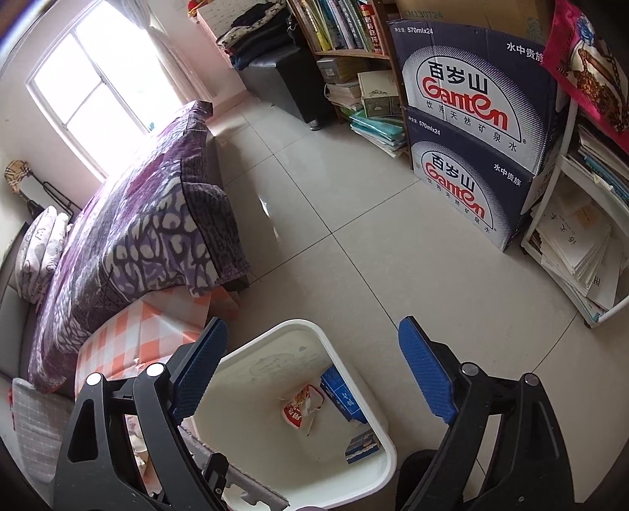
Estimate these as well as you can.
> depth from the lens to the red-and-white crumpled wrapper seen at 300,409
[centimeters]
about 40.0 cm
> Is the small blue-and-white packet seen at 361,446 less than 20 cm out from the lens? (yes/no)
no
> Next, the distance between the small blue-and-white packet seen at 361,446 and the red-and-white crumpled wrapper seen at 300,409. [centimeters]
about 14.5 cm
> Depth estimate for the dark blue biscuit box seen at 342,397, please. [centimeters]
about 39.1 cm
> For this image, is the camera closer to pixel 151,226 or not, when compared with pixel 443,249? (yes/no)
yes
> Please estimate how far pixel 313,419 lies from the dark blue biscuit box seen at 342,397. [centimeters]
about 8.7 cm
